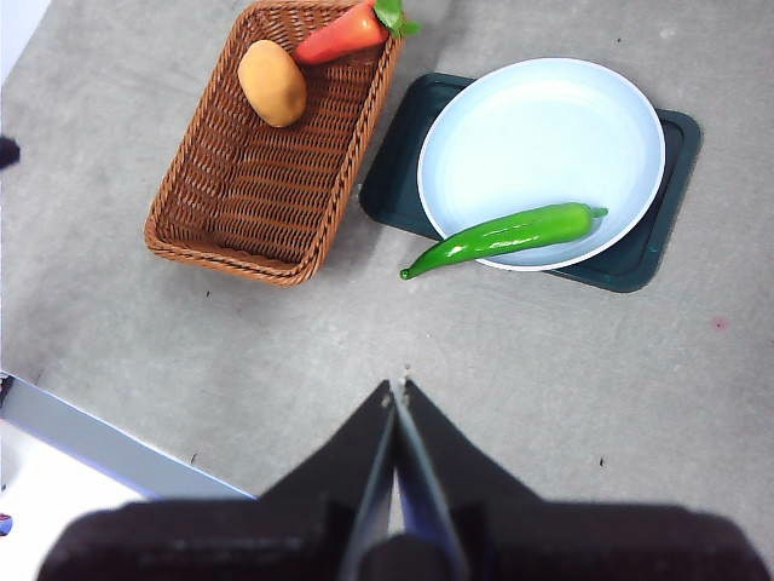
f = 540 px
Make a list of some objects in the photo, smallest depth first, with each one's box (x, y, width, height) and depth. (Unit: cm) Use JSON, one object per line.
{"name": "green chili pepper", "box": [400, 202, 207, 78], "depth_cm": 42.2}
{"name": "red chili pepper", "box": [293, 0, 127, 65], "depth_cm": 47.9}
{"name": "white plate", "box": [417, 58, 248, 213], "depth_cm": 48.5}
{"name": "dark green tray", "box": [359, 73, 341, 219], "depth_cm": 51.6}
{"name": "brown wicker basket", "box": [145, 0, 255, 286], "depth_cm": 55.4}

